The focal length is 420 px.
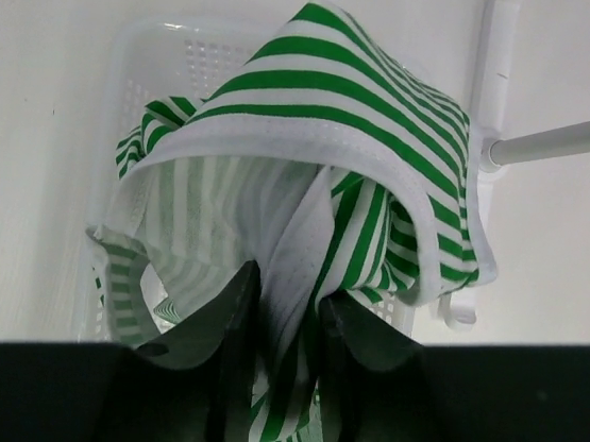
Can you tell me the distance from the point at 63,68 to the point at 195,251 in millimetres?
363

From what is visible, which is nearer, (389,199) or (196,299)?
(389,199)

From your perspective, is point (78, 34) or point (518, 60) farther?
point (518, 60)

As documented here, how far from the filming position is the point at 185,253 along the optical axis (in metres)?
0.143

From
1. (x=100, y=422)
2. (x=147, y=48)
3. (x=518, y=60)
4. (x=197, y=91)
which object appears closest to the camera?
(x=100, y=422)

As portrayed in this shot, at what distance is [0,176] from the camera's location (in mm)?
398

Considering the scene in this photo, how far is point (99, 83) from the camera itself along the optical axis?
1.333 feet

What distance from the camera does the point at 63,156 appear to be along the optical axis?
0.404 metres

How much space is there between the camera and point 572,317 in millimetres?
474

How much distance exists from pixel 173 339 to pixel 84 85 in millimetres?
408

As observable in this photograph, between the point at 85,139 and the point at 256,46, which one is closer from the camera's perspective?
the point at 256,46

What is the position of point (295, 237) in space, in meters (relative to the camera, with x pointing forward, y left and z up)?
(0.100, 0.000, -0.004)

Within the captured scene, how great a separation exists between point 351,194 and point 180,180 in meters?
0.057

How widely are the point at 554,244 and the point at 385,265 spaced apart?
43.9 centimetres

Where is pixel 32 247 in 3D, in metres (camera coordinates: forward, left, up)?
(0.403, 0.258, -0.026)

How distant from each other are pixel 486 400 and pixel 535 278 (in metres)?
0.509

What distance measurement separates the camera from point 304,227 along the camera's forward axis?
0.099 m

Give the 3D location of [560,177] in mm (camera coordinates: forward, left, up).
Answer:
(469, -303, 49)

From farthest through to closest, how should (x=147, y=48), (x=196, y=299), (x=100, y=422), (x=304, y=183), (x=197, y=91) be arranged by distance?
(x=197, y=91), (x=147, y=48), (x=196, y=299), (x=304, y=183), (x=100, y=422)

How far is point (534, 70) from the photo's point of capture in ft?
1.517

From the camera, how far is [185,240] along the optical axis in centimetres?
14.0

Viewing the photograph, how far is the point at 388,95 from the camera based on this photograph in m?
0.118

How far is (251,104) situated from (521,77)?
46.0cm
